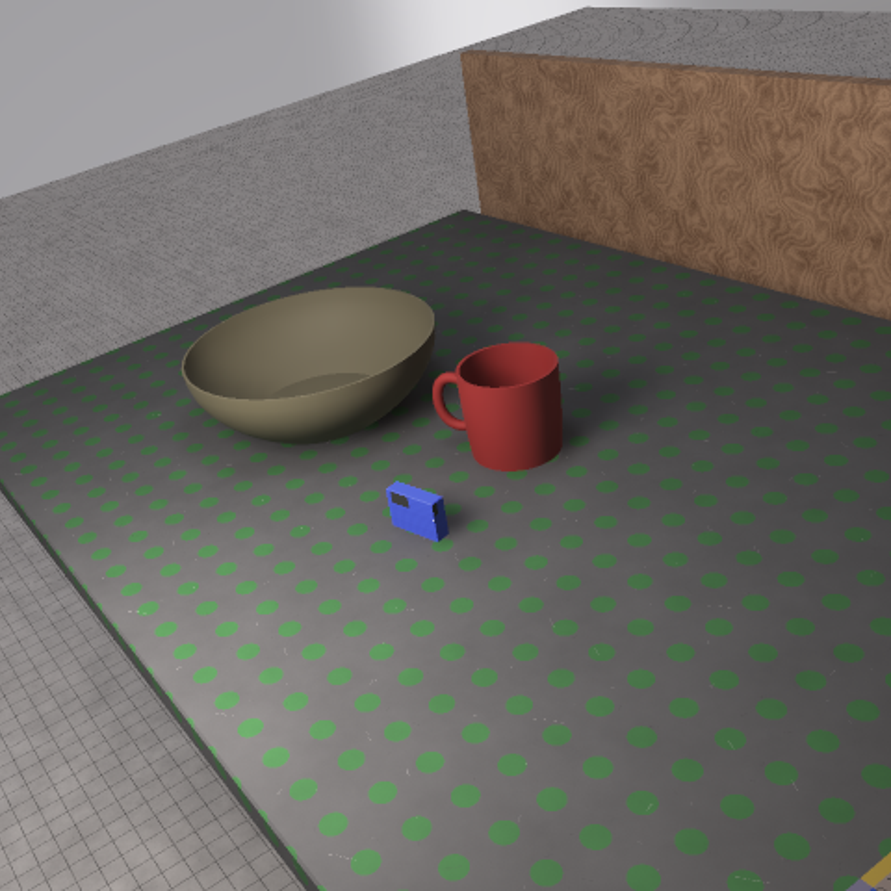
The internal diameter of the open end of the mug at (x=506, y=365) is 8.3 centimetres.
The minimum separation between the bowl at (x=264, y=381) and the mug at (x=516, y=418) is 3.2 centimetres.
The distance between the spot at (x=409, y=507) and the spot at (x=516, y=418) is 12.5 centimetres.
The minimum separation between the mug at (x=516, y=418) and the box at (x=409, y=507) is 9.3 centimetres.
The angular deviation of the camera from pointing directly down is 60°.
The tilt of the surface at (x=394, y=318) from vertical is 25°.
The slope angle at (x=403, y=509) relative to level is 90°.
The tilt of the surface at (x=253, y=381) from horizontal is 41°.
